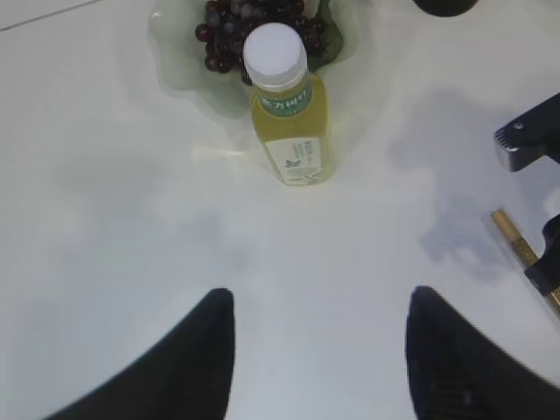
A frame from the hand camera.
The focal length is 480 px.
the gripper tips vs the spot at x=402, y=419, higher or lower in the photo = higher
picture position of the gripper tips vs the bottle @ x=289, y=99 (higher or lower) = lower
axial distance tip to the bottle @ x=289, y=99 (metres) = 0.231
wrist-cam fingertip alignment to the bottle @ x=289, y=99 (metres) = 0.019 left / 0.016 up
